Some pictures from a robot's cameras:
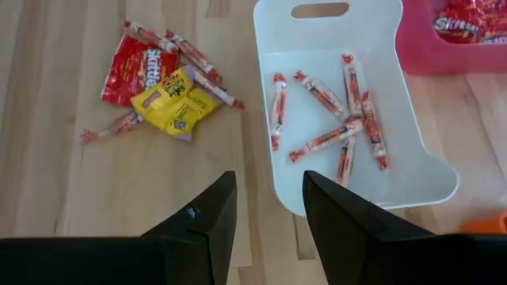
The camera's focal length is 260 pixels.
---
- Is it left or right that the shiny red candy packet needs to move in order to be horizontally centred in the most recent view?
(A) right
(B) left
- A
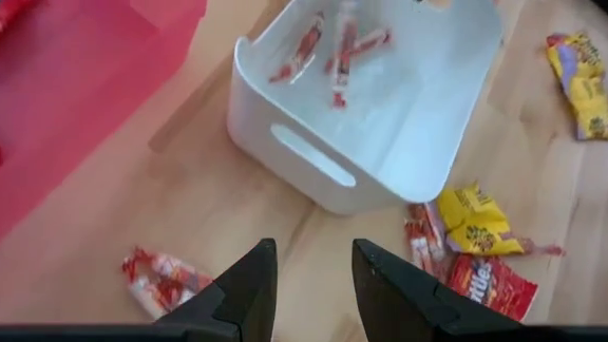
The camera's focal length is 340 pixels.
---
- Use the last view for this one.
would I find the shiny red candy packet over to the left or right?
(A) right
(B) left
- A
